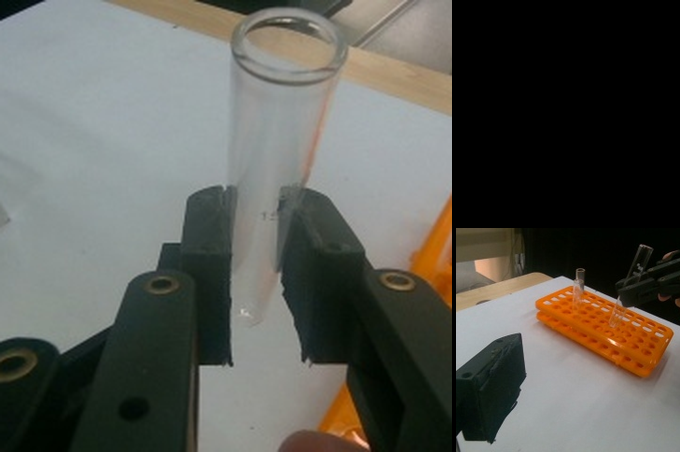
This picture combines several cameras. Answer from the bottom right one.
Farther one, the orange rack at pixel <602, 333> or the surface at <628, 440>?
orange rack at pixel <602, 333>
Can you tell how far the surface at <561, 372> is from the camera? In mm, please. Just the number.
318
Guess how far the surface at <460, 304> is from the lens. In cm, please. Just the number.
47.9
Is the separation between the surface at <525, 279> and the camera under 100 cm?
Yep.
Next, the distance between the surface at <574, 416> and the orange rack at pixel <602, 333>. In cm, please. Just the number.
13.7
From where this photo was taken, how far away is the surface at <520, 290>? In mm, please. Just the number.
564
